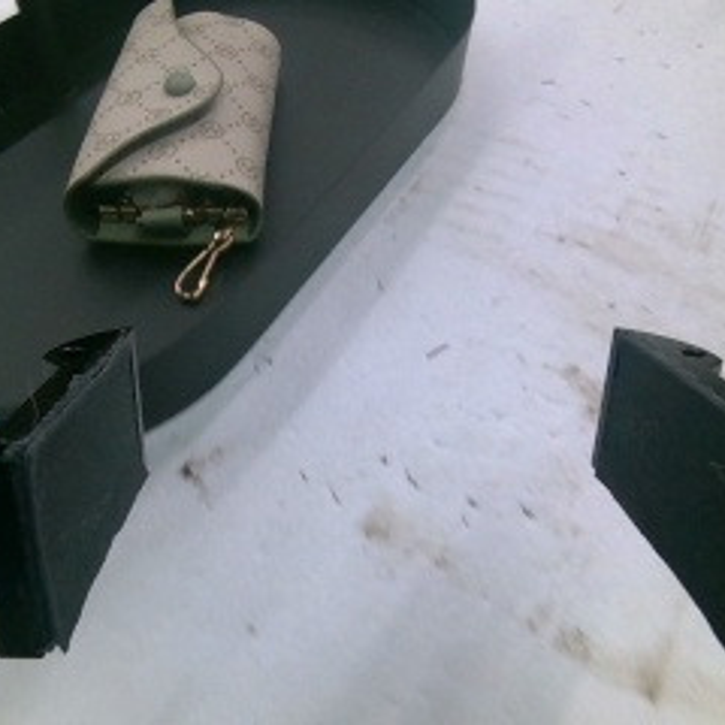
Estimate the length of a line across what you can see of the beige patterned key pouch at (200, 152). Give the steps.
True size ≈ 5.8 cm
Edge pixels: (98, 112), (261, 177)
Size in the image = √((261 − 98)² + (177 − 112)²) = 175 px
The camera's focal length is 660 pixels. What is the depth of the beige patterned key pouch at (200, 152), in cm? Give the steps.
Depth = focal length × true size / size in the image = 660 × 5.8 / 175 = 21.9 cm
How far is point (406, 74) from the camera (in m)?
0.289
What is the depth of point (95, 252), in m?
0.221
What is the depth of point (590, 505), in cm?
17.1
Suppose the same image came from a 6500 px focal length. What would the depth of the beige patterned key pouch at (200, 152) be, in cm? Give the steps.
Depth = focal length × true size / size in the image = 6500 × 5.8 / 175 = 215.4 cm
